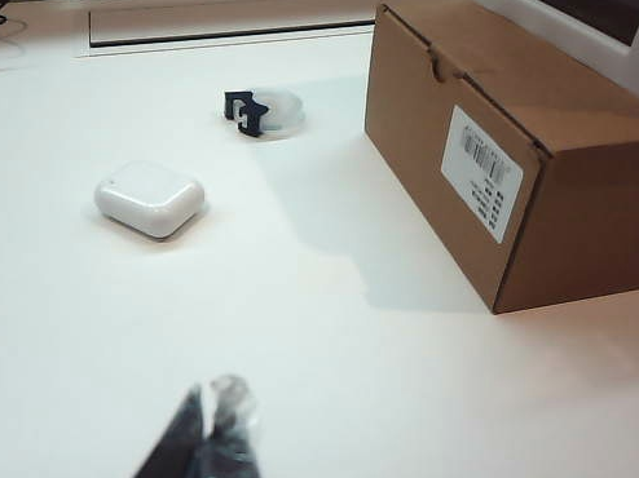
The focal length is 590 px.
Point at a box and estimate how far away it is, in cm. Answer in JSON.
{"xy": [530, 160], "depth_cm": 23.6}
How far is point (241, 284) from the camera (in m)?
0.29
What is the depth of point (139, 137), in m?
0.40
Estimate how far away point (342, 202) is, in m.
0.35
